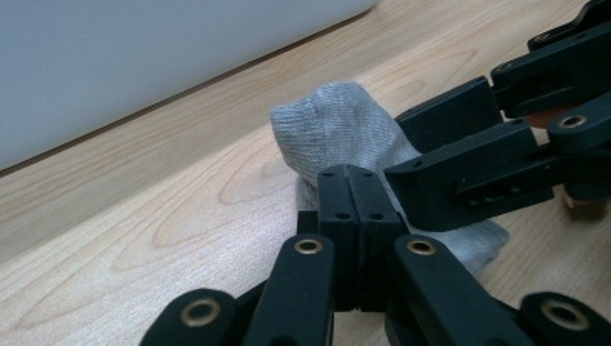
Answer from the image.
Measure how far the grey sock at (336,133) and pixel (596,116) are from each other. 6.1 cm
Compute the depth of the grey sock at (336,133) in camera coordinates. 8.9 cm
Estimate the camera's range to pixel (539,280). 11.5 cm
